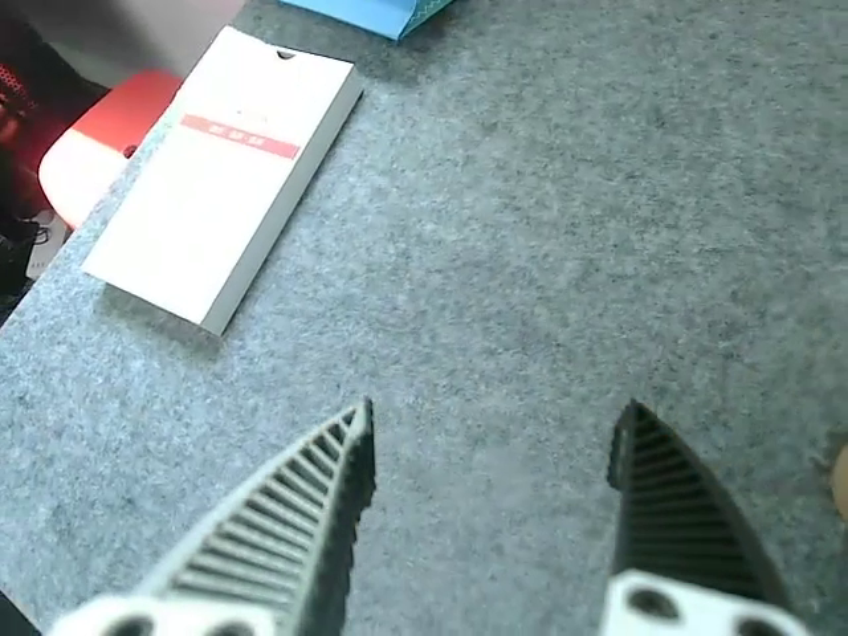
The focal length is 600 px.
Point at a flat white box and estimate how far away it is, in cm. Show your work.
Pixel: (217, 174)
Edge pixels: (147, 301), (295, 50)
Apparent span = sqrt((295 - 147)**2 + (301 - 50)**2) = 291 px
Physical span ~ 18.2 cm
Distance from the camera = focal length * physical span / apparent span = 600 * 18.2 / 291 = 37.5 cm
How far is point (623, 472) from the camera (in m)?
0.11
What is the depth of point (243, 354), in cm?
33.8
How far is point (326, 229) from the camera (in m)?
0.35
